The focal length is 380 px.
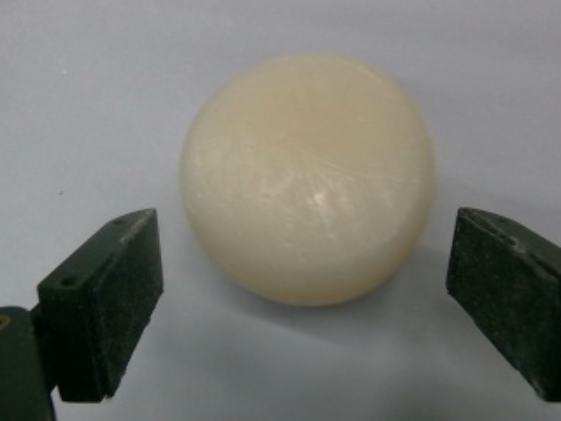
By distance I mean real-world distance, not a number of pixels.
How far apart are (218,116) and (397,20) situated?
8.2cm

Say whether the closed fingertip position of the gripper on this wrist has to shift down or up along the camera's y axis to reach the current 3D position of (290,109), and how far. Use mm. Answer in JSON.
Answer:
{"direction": "up", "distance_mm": 31}

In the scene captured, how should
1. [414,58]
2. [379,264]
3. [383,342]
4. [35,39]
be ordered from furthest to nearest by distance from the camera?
[35,39]
[414,58]
[383,342]
[379,264]

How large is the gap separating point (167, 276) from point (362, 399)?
69 millimetres

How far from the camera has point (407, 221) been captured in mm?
86

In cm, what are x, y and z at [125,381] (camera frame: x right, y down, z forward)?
(-4.7, 5.2, 11.5)

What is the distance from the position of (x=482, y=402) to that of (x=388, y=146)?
7.3cm

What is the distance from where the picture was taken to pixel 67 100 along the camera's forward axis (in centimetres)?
14.7

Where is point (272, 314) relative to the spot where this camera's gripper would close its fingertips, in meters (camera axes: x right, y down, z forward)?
(-0.009, 0.025, 0.002)

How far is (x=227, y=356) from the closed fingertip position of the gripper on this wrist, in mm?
44

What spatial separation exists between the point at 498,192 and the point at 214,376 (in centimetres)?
10.1

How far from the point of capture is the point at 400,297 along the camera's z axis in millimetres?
111

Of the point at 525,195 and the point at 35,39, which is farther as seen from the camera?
the point at 35,39

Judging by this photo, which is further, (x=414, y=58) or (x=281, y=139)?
(x=414, y=58)

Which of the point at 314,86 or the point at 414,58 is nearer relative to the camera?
the point at 314,86

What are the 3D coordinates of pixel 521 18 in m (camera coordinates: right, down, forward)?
(0.081, -0.064, 0.128)

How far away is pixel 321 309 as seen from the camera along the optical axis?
4.43 inches

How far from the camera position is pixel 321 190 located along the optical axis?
8.7 cm

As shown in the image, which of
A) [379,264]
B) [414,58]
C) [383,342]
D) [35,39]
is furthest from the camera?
[35,39]

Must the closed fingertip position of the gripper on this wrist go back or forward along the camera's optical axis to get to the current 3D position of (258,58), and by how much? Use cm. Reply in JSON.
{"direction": "forward", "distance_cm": 2.6}

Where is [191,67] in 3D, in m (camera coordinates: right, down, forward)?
(-0.033, -0.054, 0.142)

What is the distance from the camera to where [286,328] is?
0.369 feet

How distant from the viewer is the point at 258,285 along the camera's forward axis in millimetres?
89

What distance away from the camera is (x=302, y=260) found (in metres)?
0.085

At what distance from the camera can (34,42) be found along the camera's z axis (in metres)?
0.158

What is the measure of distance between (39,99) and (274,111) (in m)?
0.112

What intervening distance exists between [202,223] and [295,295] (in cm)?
2.8
